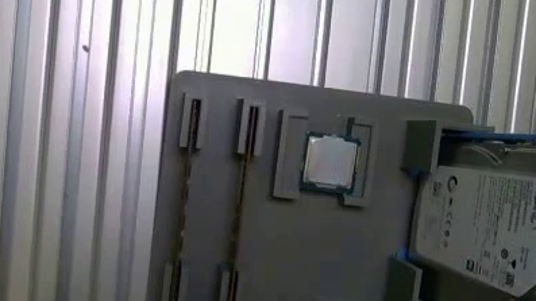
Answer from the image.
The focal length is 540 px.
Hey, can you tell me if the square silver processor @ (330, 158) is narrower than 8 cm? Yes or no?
Yes.
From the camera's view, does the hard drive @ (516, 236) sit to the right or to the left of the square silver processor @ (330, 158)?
Right.
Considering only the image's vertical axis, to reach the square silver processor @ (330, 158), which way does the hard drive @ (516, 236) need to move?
Up.
